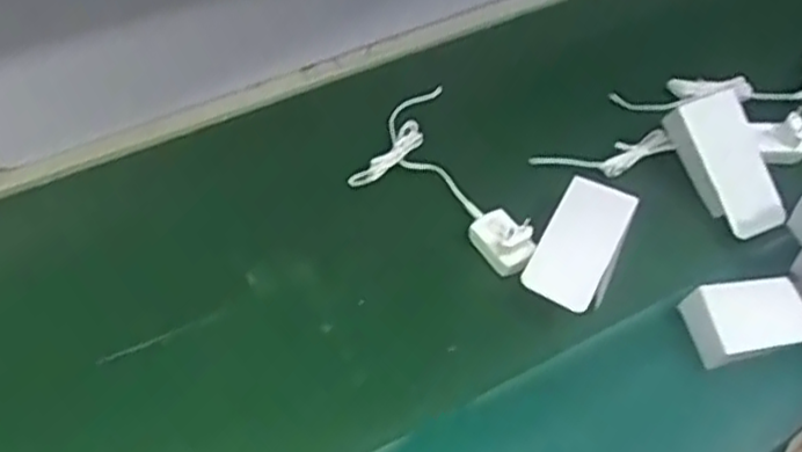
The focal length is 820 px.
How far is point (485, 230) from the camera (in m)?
0.789
